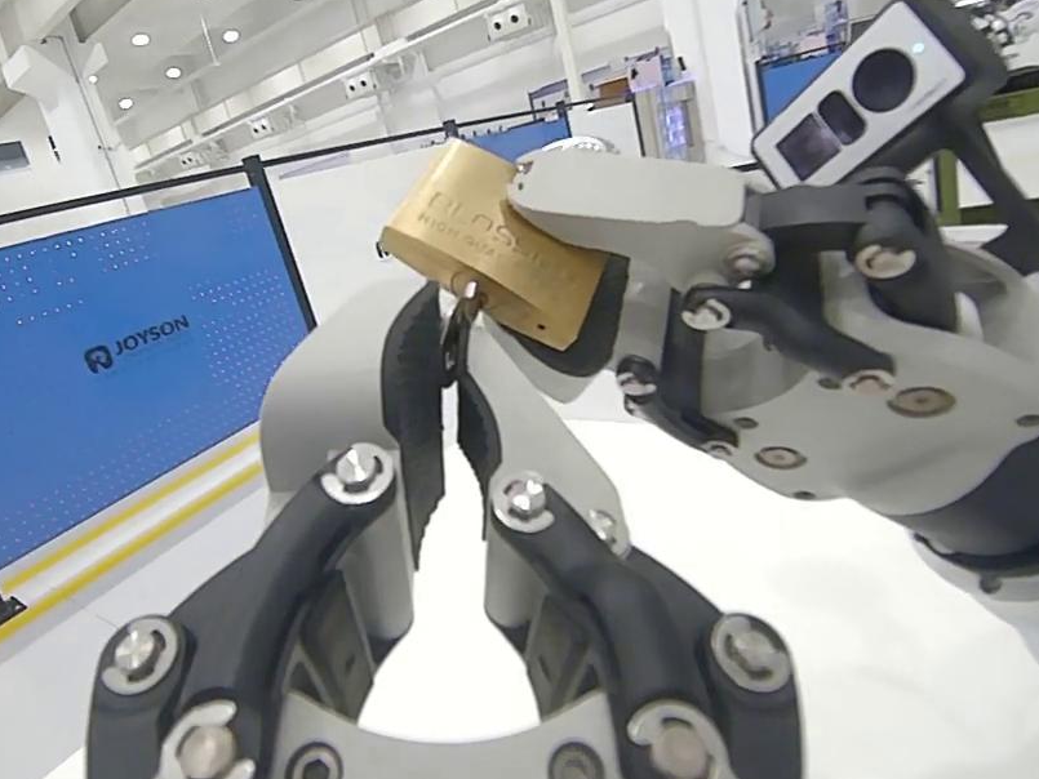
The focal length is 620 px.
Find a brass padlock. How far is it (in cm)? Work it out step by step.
Location: (456, 227)
Edges: (416, 187), (592, 297)
Span in pixels = √((592 - 416)² + (297 - 187)²) = 208 px
Real span ≈ 4.3 cm
Depth = focal length × real span / span in pixels = 620 × 4.3 / 208 = 12.8 cm
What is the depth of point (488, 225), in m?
0.128
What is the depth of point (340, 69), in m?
6.667
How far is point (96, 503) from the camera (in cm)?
206.7
